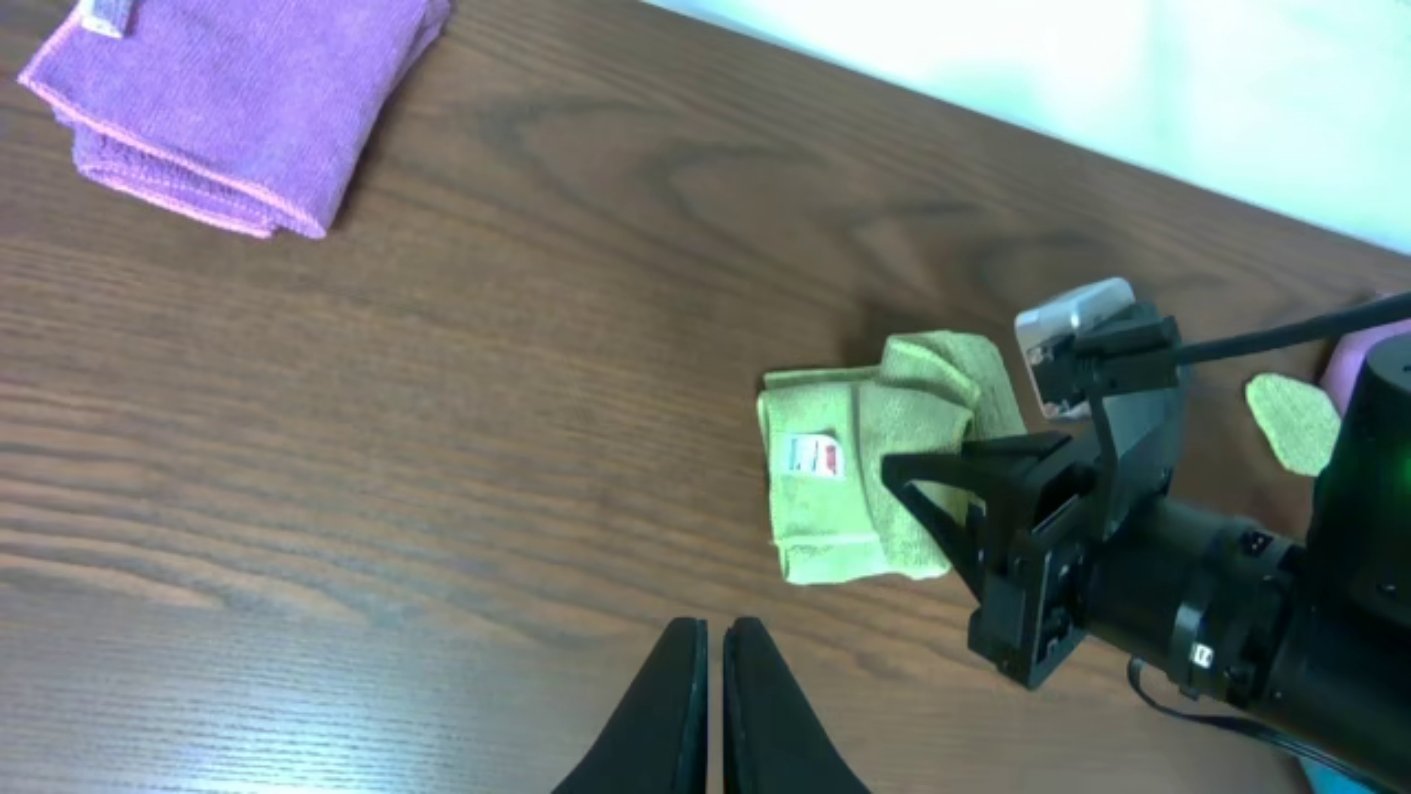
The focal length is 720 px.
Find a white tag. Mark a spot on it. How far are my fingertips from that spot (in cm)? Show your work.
Where the fingertips would meet: pixel (705, 651), depth ≈ 9.5 cm
White tag: pixel (810, 451), depth ≈ 36.5 cm
Forward = object depth - fingertip depth = 36.5 - 9.5 = 27.0 cm
Right of the fingertips ≈ 5.1 cm
Down from the fingertips ≈ -0.7 cm
Distance = √(forward² + right² + down²) = √(27.0² + 5.1² + (-0.7)²) = 27.5 cm
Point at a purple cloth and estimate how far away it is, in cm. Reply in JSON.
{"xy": [217, 106], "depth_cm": 29.9}
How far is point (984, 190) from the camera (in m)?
0.457
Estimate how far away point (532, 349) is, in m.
0.361
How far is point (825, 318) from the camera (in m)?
0.410
